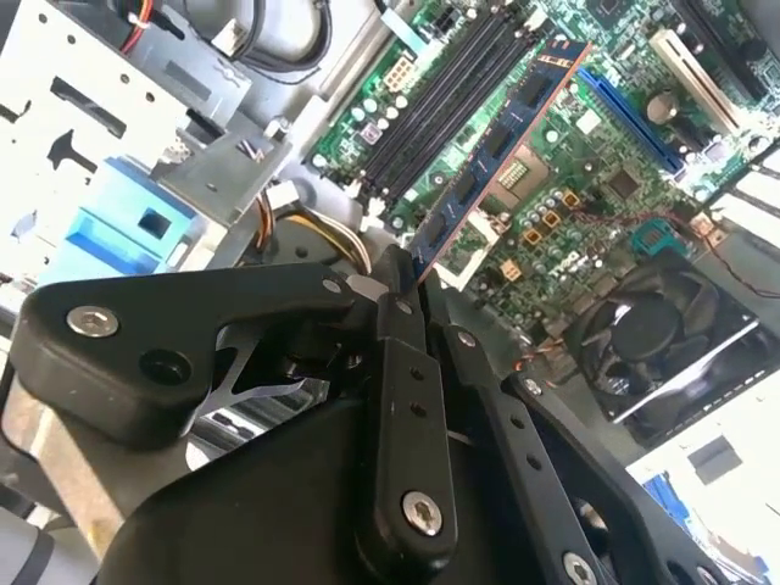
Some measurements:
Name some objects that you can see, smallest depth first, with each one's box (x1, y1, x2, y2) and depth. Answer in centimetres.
- black cooling fan: [564, 250, 779, 445]; 27.4 cm
- black cable: [240, 0, 333, 73]; 30.8 cm
- green motherboard: [311, 0, 780, 342]; 35.3 cm

